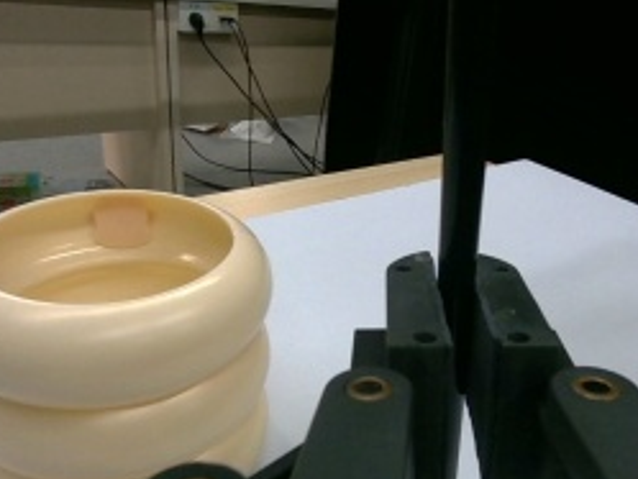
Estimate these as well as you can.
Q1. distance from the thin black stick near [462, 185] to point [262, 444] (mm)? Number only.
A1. 177

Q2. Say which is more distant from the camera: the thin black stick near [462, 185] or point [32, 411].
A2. point [32, 411]

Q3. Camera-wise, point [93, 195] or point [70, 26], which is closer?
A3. point [93, 195]

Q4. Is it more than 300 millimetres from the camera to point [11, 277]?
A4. no

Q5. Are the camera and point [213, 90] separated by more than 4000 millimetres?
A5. no

